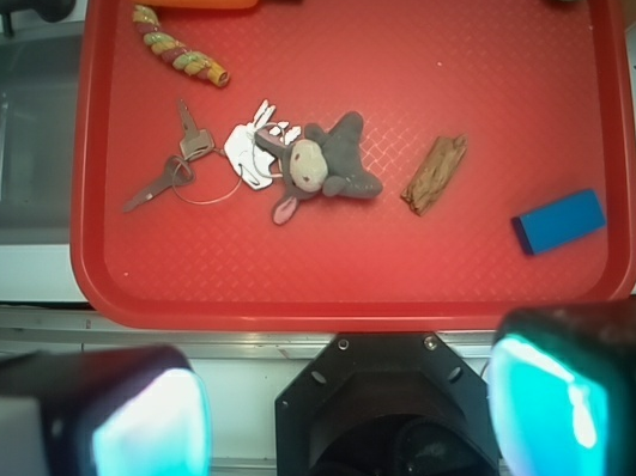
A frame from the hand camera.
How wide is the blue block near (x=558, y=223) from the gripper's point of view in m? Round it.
approx. 0.03 meters

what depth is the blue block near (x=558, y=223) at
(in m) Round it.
approx. 0.28 meters

